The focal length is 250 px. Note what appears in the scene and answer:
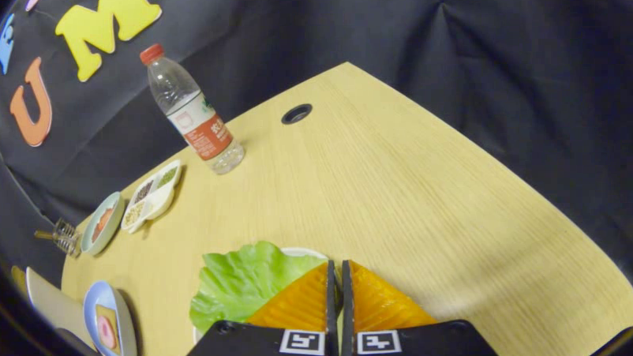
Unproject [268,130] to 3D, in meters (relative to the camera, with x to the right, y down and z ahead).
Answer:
(-0.084, -0.092, 0.431)

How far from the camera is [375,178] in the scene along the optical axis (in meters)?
0.23

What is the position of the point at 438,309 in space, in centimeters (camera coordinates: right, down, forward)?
(6.7, 9.3, 11.9)

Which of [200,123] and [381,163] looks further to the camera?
[200,123]

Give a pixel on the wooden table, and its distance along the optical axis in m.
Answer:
(406, 201), 0.195 m

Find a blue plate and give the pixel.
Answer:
(110, 327)

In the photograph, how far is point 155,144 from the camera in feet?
2.17

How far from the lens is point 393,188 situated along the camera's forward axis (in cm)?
21.2

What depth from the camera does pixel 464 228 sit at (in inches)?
5.96

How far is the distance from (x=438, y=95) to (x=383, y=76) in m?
0.23

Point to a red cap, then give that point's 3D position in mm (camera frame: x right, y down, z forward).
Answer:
[152, 54], at (-232, -178, 248)

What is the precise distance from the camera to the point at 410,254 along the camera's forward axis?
0.520ft

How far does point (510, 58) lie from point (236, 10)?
735 millimetres

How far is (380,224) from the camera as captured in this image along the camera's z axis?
190 millimetres

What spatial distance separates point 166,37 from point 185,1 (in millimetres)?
123

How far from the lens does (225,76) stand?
23.91 inches

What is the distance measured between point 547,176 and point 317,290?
2.606 ft

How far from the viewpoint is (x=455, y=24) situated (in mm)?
526

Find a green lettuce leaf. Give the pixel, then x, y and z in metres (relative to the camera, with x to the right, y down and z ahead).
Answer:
[244,283], at (-0.059, 0.097, 0.179)

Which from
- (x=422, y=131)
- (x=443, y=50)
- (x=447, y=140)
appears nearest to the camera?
(x=447, y=140)

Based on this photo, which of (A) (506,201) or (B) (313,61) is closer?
(A) (506,201)
